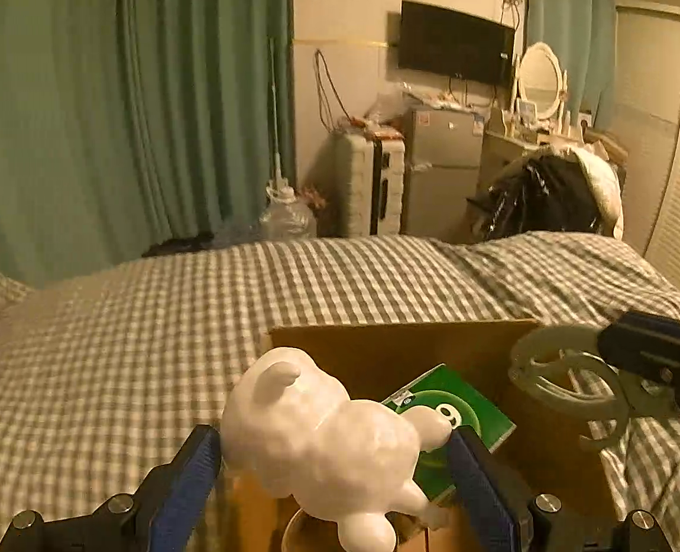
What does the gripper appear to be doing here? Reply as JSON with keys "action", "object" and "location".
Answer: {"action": "holding, either placing in or taking out", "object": "white animal figurine", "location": "over a cardboard box"}
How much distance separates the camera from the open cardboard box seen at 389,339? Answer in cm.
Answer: ~26.6 cm
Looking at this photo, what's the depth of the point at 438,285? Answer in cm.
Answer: ~48.3 cm
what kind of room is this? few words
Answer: a bedroom
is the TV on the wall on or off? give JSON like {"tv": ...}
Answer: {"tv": "off"}
